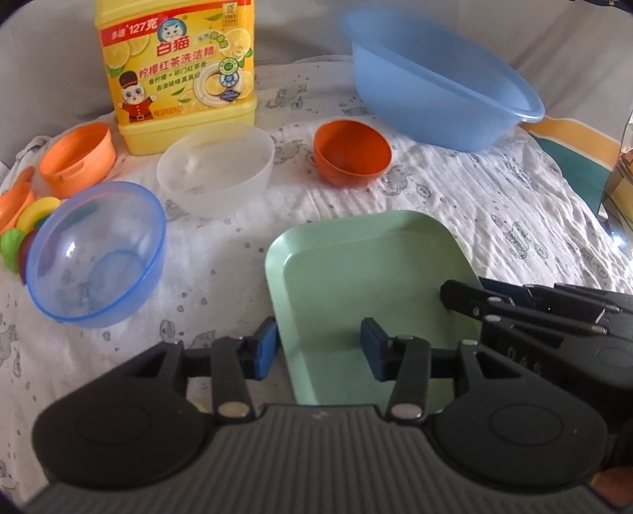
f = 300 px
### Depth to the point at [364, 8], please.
Close to 0.318 m.

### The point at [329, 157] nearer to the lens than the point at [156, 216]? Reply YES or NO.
NO.

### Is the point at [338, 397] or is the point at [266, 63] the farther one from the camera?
The point at [266, 63] is further.

